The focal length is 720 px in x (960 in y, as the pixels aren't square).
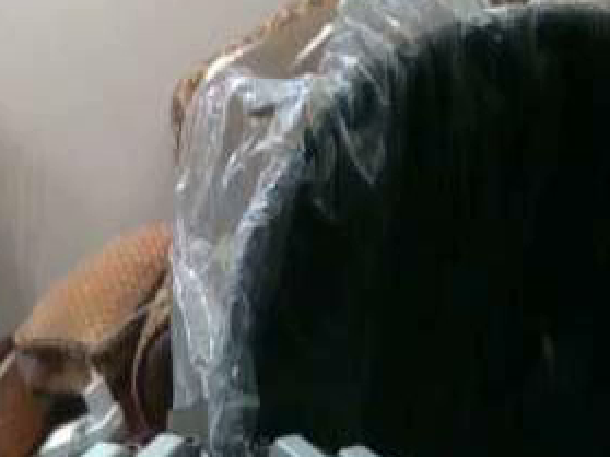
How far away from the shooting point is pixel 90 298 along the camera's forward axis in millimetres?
1810

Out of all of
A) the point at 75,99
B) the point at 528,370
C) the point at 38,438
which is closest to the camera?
the point at 528,370

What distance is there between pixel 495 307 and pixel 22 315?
229.2 centimetres

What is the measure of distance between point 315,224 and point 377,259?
0.088 ft

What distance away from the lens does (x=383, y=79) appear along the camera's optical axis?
0.235m

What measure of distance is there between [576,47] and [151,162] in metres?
2.080

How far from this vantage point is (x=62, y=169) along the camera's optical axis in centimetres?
223.7

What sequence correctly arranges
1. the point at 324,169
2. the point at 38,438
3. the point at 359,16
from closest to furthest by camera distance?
the point at 324,169
the point at 359,16
the point at 38,438

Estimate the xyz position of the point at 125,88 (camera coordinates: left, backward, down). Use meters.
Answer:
(0.573, -2.205, -0.337)

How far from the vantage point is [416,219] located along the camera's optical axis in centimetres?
24.9

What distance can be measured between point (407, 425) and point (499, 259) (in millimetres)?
55

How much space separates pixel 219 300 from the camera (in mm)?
223

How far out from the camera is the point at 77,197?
2.254 m

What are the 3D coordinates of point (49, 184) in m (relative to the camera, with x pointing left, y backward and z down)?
(0.842, -2.244, -0.109)

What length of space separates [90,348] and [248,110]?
155.2 centimetres

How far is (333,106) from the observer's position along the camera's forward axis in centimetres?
22.6

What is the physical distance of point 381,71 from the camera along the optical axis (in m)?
0.236

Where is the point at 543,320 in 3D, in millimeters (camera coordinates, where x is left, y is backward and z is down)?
(-86, -282, 25)

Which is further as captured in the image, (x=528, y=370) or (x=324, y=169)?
(x=528, y=370)

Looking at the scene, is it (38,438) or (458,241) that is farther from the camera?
(38,438)

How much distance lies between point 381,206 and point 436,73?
38 mm

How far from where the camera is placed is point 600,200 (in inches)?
10.48
